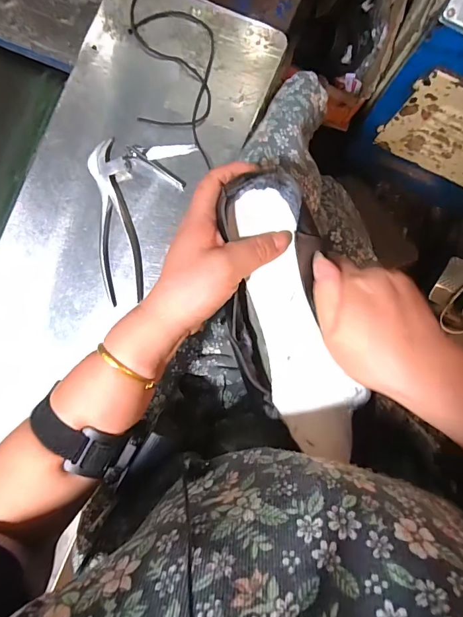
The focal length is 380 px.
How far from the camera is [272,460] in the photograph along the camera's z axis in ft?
0.806

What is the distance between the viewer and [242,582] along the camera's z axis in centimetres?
16.8

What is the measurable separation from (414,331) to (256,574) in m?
0.183

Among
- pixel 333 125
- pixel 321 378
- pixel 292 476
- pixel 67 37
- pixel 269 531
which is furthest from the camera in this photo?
pixel 333 125

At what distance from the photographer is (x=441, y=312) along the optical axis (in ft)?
3.838

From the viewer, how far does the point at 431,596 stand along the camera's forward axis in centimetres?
16.0

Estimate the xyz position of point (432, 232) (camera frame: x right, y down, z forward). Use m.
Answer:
(0.629, -0.239, 1.197)

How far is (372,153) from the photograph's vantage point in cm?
101.3

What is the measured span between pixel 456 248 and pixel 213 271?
1182 millimetres

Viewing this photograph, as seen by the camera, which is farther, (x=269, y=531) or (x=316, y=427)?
(x=316, y=427)

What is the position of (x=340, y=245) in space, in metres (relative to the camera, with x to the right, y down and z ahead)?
(0.144, -0.084, 0.507)

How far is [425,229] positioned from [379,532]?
120.3 centimetres

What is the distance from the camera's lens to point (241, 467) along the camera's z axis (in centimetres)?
25.0

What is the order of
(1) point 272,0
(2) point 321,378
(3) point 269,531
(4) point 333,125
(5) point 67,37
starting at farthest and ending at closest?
(4) point 333,125 → (1) point 272,0 → (5) point 67,37 → (2) point 321,378 → (3) point 269,531

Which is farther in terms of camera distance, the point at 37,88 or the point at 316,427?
the point at 37,88

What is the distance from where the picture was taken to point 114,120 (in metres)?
0.457

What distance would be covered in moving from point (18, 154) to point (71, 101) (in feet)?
0.332

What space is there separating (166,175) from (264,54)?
7.19 inches

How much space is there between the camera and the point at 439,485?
1.146 feet

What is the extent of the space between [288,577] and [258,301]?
7.19 inches

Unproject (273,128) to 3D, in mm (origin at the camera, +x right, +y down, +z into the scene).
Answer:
(46, -195, 415)

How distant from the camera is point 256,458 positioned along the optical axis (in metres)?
0.251

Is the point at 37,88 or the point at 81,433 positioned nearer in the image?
the point at 81,433
